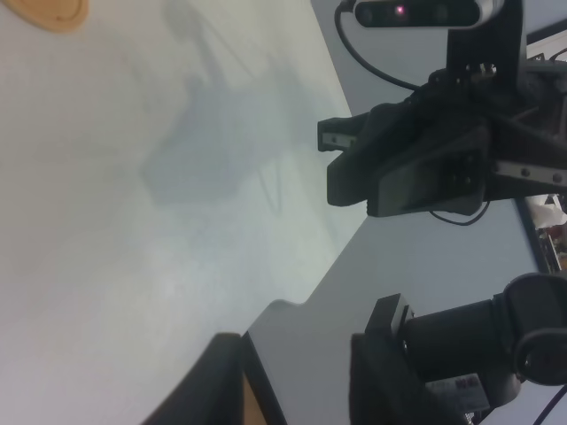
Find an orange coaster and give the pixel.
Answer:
[53,11]

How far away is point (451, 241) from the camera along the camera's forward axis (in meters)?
1.029

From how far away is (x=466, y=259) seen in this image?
1.038 m

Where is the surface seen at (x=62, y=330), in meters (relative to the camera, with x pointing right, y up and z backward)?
(-0.090, -0.050, -0.224)

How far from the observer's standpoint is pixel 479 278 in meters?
1.049

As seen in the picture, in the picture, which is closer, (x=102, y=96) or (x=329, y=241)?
(x=102, y=96)

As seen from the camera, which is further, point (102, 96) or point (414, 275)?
point (414, 275)

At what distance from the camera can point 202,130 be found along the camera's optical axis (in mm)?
375

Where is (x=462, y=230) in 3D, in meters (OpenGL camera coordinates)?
(0.339, -0.038, -1.019)

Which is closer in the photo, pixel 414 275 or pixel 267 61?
pixel 267 61

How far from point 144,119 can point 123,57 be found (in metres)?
0.038

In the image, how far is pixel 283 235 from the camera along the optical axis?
447 millimetres

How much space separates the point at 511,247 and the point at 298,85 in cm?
62.5

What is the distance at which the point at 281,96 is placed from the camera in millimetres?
536

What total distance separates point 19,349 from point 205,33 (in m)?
0.292

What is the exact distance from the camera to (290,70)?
585 millimetres

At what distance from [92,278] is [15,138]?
2.69 inches

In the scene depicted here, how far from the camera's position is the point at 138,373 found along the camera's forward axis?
25.8 cm
